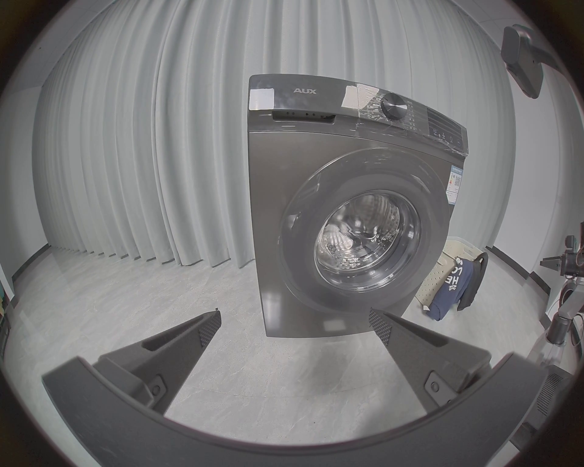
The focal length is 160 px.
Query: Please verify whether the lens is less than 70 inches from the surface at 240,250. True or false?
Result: true
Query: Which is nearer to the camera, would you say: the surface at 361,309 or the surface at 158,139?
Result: the surface at 361,309
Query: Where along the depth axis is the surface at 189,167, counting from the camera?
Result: 28.3 inches
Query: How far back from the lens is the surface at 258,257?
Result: 15.7 inches
